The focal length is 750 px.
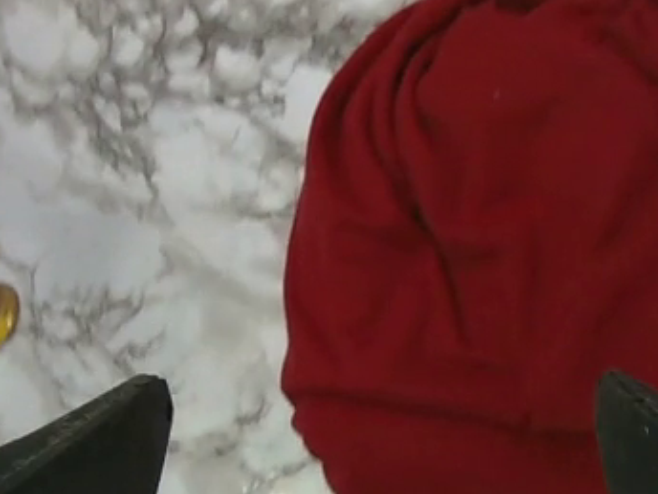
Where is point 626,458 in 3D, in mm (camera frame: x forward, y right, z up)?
(122, 51, -36)

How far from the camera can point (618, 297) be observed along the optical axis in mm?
232

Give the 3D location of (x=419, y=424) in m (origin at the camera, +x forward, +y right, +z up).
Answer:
(0.277, 0.034, -0.066)

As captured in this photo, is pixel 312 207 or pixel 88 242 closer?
pixel 312 207

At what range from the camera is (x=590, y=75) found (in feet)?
0.80

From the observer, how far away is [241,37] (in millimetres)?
437

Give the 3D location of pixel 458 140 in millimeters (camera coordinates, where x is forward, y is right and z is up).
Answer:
(267, 46, 38)

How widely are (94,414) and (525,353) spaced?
161 millimetres

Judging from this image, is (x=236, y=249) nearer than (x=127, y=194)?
Yes

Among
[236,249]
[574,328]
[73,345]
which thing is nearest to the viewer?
[574,328]

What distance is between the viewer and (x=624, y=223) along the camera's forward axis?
0.24m

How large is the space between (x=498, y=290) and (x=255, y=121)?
20.3 cm

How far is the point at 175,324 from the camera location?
402 millimetres

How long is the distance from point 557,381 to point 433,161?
3.56 inches

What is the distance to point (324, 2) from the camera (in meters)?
0.41

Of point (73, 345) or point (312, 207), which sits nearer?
point (312, 207)

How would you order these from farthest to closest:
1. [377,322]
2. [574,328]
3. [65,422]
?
[377,322] → [574,328] → [65,422]

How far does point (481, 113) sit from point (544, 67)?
26 mm

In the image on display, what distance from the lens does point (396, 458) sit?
0.28 metres

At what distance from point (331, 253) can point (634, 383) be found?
0.590ft

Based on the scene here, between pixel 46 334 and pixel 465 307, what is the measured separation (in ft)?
0.92

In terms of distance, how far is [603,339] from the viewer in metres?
0.23

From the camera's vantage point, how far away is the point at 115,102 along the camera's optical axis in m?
0.48
